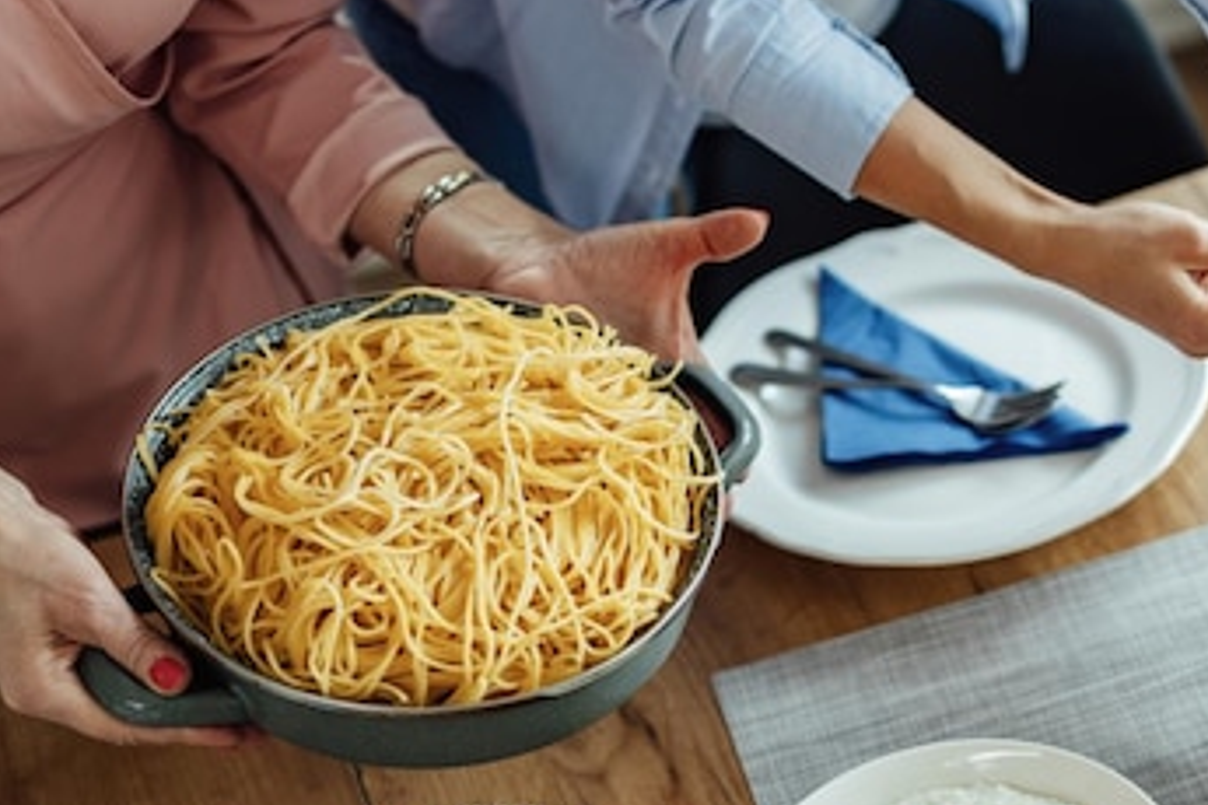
**Question:** Find the real distance, not the image one, between the white plate @ 992,337 and the pan of spaghetti @ 425,526.
**Answer:** They're about 0.44 m apart.

**Question:** I need the actual distance from the point at 110,670 to the point at 467,400, not the on-screen one.
**Answer:** Looks like 0.19 m.

**Question:** What's the range from the camera to the white plate @ 992,337?
**Answer:** 1.82 m or so.

**Question:** How far is the point at 467,400 from me, looking through this camera?
**Answer:** I'd estimate 1.51 m.

**Question:** Find the distance between the pan of spaghetti @ 425,526 and the camera.
**Answer:** Maybe 1.47 m.

**Question:** Which object lies further away from the lens, the point at 110,670 or the point at 1,407?
**Answer:** I think the point at 1,407.

**Question:** What is the depth value of the point at 376,526?
**Answer:** It's about 1.47 m away.

**Question:** Distance, the point at 1,407 to the point at 376,526?
**Answer:** Roughly 0.47 m.

